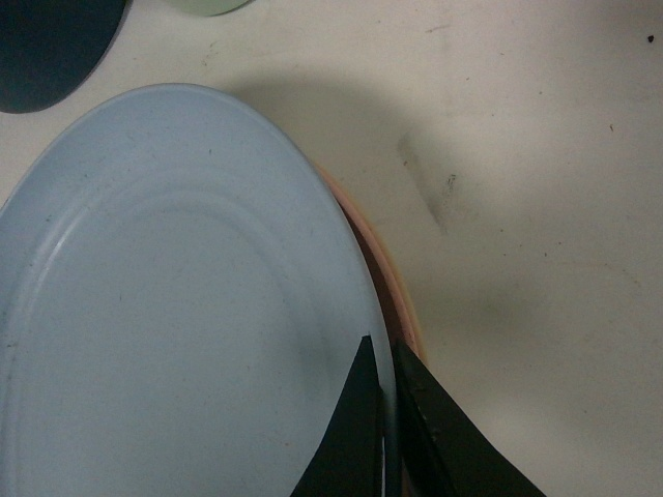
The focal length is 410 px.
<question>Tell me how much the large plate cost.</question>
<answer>I can't tell what the plate cost from a photo.</answer>
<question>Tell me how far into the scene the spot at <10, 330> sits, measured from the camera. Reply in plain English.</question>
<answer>The spot at <10, 330> sits about 17.9 cm away.</answer>
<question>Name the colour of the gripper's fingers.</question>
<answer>The gripper's fingers are black.</answer>
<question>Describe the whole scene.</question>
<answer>A black gripper is closed around the rim of a large pale blue-grey plate, with the edge of a pinkish-orange round item showing beneath it. They are on an off-white surface dotted with small dark specks and smudges. Parts of a dark rounded object and a pale green one show at the top left.</answer>
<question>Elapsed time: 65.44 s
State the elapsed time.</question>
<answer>65.44 s</answer>
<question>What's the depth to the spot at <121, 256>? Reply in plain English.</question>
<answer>Roughly 16.3 cm from the viewpoint.</answer>
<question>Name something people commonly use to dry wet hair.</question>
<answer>A hair dryer</answer>
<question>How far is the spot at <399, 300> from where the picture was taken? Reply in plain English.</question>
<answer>It's 10.1 cm away.</answer>
